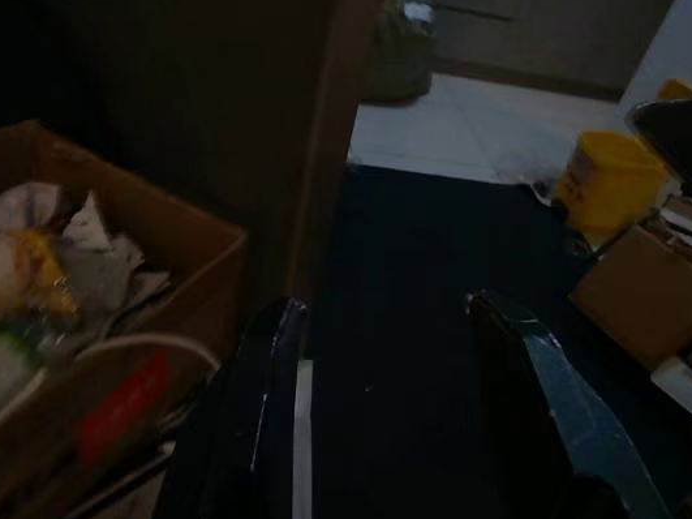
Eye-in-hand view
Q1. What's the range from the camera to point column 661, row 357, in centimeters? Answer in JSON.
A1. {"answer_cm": 107.8}

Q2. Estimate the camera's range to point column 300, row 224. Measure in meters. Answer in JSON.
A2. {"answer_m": 0.800}

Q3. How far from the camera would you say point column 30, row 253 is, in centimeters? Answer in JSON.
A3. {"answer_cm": 41.9}

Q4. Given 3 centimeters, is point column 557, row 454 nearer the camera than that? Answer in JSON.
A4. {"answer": false}

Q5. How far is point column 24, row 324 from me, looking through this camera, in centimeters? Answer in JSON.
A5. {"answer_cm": 36.7}

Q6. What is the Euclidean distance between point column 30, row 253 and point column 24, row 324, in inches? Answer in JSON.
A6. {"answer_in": 3.0}

